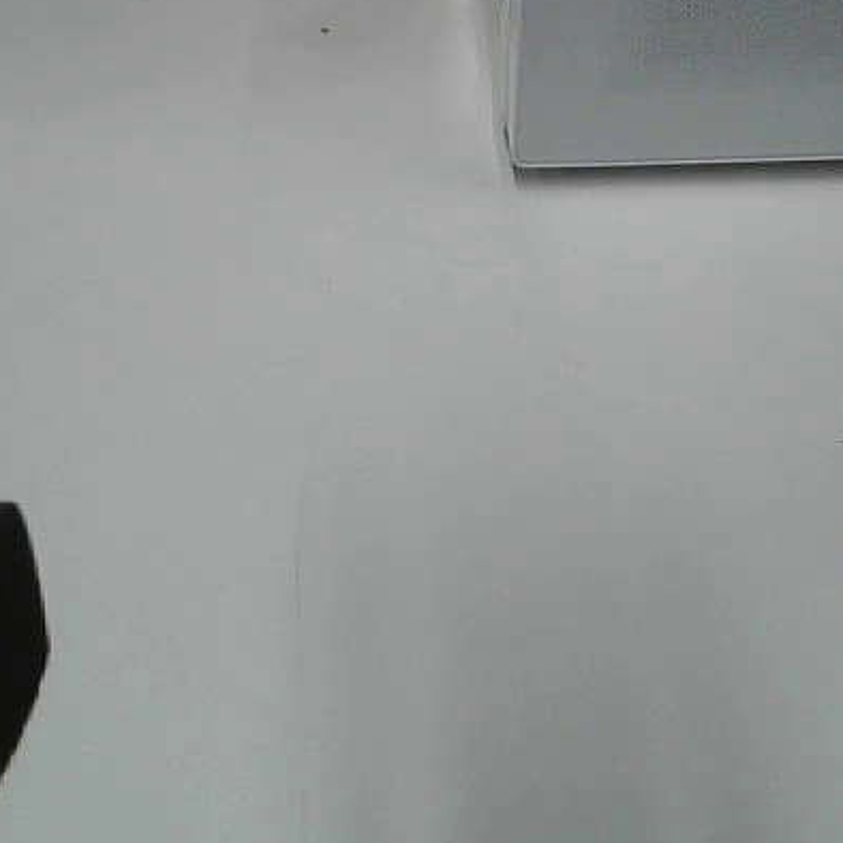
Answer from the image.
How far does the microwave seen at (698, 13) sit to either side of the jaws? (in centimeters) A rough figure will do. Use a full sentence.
The lateral offset of the microwave seen at (698, 13) from the gripper fingertips is 11 cm to the right.

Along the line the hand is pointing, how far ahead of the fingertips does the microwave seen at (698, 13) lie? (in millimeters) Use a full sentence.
Projected onto the approach axis, the distance from the fingertips to the microwave seen at (698, 13) comes to 374 mm.

